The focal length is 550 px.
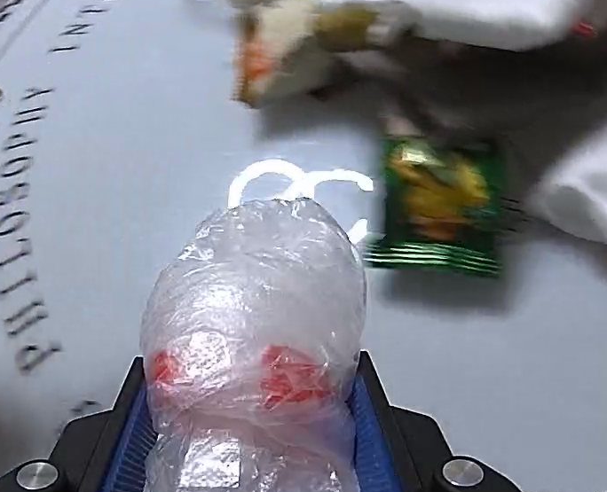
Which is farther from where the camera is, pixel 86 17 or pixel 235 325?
pixel 86 17

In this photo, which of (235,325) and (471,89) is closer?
(235,325)

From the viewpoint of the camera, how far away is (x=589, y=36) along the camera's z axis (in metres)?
0.196

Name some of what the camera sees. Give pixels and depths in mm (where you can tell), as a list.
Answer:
- green snack wrapper (445, 205): 200 mm
- crumpled clear plastic bag (261, 394)

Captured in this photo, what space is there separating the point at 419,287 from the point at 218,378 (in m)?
0.137

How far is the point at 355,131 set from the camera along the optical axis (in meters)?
0.264

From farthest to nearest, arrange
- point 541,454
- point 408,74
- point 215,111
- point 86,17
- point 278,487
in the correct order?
1. point 86,17
2. point 215,111
3. point 408,74
4. point 541,454
5. point 278,487

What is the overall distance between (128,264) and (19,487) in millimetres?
188

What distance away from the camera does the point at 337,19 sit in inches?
9.43

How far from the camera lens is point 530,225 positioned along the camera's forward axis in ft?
0.735

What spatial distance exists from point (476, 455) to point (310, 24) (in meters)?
0.203

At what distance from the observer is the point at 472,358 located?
20.2cm

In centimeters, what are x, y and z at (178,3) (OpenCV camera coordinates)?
(-8.5, -17.1, 34.9)

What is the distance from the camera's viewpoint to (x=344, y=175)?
252mm

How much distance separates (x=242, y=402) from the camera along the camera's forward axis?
9.7cm

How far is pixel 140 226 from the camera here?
259 millimetres

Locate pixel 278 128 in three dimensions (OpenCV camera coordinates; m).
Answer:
(-0.012, -0.060, 0.274)

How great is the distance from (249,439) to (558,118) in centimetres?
19.6
